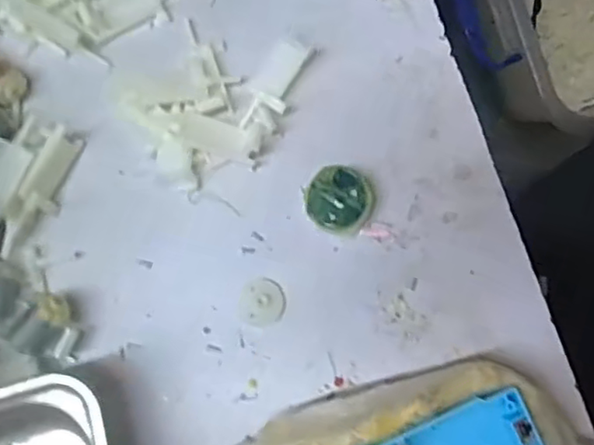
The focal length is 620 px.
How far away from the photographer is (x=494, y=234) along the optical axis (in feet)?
1.04

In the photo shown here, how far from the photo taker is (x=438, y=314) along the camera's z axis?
1.029ft

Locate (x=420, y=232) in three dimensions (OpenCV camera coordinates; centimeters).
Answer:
(6.4, 0.5, 32.0)

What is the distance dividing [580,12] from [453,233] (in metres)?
0.69

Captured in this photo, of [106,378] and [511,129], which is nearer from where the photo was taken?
[106,378]

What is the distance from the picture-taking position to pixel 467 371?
0.28m

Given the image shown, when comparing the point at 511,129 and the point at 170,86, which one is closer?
the point at 170,86

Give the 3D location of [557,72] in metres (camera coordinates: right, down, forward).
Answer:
(0.370, -0.213, 0.854)

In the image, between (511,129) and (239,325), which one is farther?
(511,129)

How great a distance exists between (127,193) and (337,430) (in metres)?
0.16

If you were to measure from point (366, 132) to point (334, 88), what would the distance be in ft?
0.10

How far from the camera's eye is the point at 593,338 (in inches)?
15.63

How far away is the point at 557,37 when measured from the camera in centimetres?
84.3

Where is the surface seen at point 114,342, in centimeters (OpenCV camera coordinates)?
(-9.1, 6.0, 32.2)

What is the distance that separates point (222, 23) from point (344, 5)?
68 millimetres

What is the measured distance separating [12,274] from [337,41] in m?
0.20

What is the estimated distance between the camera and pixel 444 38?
334mm

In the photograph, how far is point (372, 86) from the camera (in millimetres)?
333

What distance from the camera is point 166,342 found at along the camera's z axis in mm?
321

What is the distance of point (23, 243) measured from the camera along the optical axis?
0.33 m

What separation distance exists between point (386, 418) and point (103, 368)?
0.473ft
